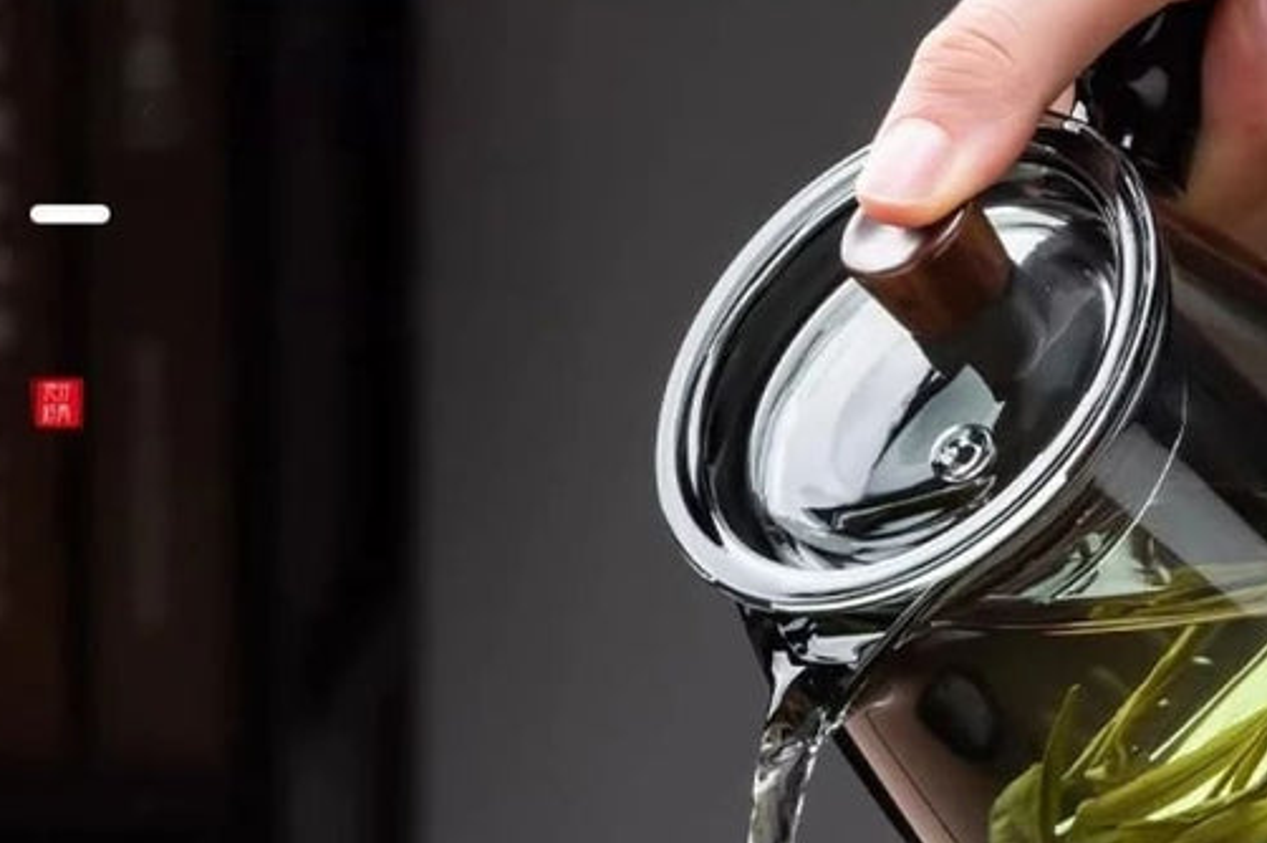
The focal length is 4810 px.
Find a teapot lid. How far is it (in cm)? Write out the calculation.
Position in the image: (907, 407)
Opposite edges: (680, 543), (1154, 225)
Apparent span = √((1154 - 680)² + (543 - 225)²) = 571 px
Physical span ≈ 9.0 cm
Depth = focal length · physical span / apparent span = 4810 · 9.0 / 571 = 75.8 cm
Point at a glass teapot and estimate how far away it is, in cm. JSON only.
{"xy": [1144, 571], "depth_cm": 70.6}
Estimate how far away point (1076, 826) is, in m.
0.721
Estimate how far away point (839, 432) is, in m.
0.764
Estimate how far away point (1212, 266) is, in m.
0.751
